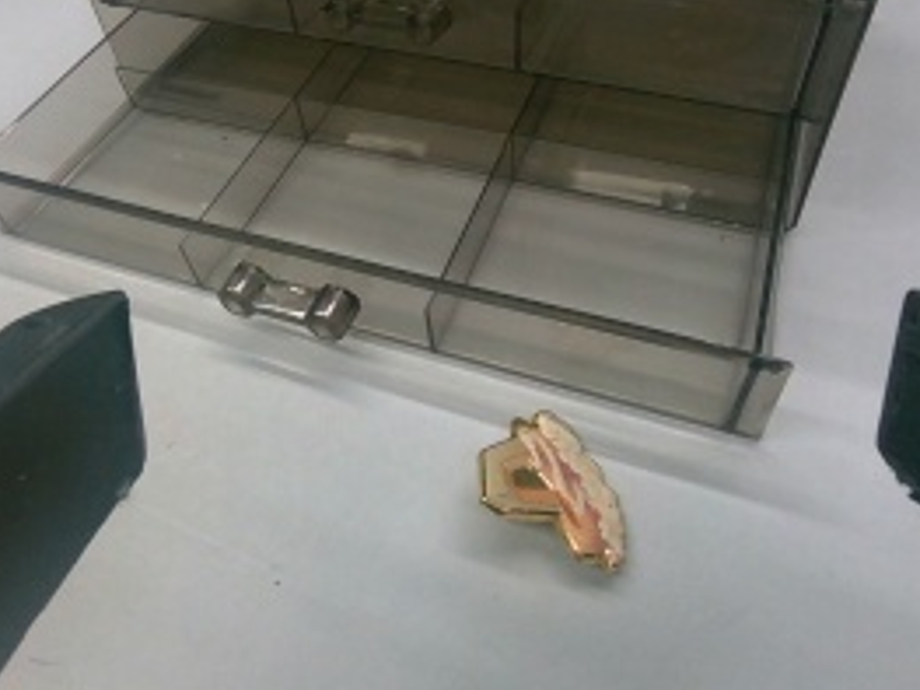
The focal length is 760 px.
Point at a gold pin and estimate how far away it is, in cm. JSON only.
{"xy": [543, 481], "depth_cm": 16.0}
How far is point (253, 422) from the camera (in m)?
0.19
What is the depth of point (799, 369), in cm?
18.4
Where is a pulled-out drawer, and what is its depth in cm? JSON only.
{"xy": [536, 215], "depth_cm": 22.4}
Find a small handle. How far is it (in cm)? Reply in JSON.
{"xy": [320, 309], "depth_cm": 18.3}
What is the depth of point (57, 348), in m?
0.07
